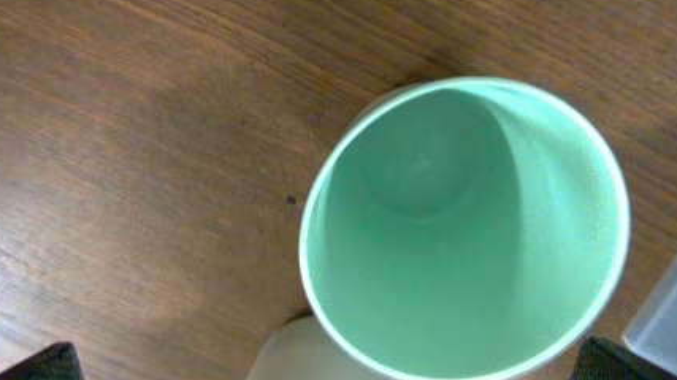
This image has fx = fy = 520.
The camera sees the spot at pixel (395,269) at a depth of 6.9 in.
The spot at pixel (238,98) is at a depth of 7.7 in.
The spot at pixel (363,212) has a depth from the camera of 7.7 in.
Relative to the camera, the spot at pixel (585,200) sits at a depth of 5.1 in.
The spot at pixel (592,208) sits 5.0 in from the camera.
